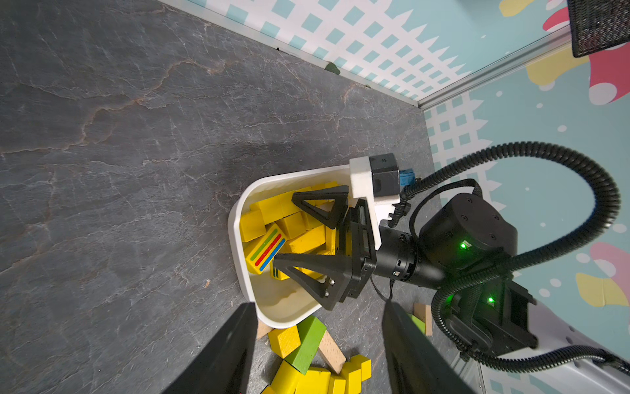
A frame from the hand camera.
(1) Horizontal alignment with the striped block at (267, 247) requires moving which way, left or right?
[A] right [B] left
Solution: B
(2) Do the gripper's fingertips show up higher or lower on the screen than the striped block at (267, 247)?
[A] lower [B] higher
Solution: A
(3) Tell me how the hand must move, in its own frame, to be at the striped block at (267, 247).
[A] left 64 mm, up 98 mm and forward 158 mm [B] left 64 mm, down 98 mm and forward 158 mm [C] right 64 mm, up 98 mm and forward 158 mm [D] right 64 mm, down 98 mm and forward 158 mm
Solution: B
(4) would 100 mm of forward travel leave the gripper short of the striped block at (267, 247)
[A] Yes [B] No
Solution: A
